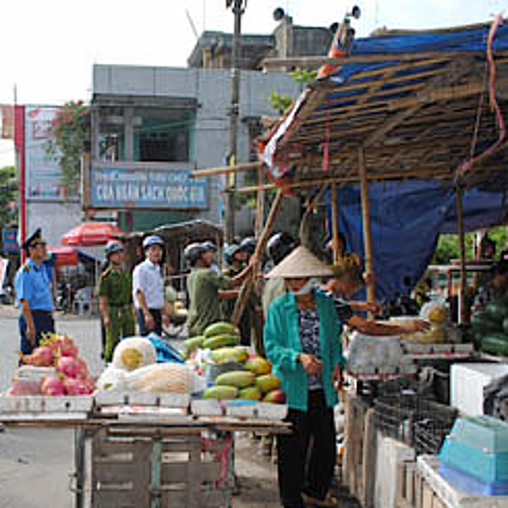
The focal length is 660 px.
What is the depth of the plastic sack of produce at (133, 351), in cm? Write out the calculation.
Opposite edges: (112, 354), (156, 354)
True size: about 29.5 cm
Size in the image = 156 - 112 = 44 px
Distance from the camera = focal length * true size / size in the image = 660 * 29.5 / 44 = 442.5 cm
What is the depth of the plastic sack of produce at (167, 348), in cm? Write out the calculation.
Opposite edges: (149, 334), (182, 363)
True size: about 32.3 cm
Size in the image = sqrt((182 - 149)^2 + (363 - 334)^2) = 44 px
Distance from the camera = focal length * true size / size in the image = 660 * 32.3 / 44 = 484.5 cm
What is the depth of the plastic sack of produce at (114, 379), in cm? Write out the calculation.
Opposite edges: (111, 364), (98, 391)
True size: about 18.0 cm
Size in the image = sqrt((111 - 98)^2 + (391 - 364)^2) = 30 px
Distance from the camera = focal length * true size / size in the image = 660 * 18.0 / 30 = 396.0 cm
